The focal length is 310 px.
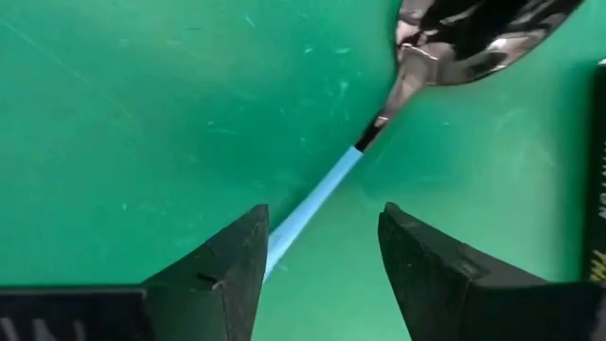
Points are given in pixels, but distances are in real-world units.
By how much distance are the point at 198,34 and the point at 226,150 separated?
0.043 m

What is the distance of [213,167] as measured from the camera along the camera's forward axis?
12.4cm

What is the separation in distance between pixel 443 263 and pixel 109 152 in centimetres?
12.7

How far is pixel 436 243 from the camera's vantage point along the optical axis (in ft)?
0.244

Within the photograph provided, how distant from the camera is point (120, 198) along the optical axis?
0.432 ft

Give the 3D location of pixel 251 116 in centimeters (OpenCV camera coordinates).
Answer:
(-1.9, -2.1, 11.6)

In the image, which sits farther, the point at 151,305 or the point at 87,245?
the point at 87,245

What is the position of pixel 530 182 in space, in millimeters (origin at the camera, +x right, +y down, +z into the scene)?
(90, 4, 120)

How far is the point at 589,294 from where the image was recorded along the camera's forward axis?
3.7cm

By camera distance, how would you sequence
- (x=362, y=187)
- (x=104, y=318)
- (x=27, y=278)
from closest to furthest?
(x=104, y=318), (x=362, y=187), (x=27, y=278)

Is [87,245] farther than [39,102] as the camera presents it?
Yes

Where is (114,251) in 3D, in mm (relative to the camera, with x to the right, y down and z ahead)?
(-88, 37, 142)

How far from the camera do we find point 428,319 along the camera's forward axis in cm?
7.4

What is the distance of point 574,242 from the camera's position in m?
0.124

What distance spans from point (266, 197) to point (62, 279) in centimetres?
11.4

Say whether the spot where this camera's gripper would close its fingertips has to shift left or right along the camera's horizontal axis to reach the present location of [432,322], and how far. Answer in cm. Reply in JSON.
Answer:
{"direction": "right", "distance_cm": 2.0}

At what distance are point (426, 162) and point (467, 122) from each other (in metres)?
0.020

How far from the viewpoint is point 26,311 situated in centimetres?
3.4

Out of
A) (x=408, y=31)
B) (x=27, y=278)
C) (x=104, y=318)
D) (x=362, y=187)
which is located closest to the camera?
(x=104, y=318)

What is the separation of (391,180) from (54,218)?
0.490 feet

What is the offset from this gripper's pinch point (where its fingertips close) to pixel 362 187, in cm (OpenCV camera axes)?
(1.3, -1.2, 1.4)

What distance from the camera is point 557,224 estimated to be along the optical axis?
123mm

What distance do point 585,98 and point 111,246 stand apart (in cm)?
20.0

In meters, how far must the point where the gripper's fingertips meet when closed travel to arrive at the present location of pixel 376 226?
0.027

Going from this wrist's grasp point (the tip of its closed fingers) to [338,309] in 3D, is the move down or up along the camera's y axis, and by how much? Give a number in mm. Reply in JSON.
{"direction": "down", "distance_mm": 45}

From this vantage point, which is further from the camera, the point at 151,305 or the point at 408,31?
the point at 408,31

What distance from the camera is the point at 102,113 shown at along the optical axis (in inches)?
4.72
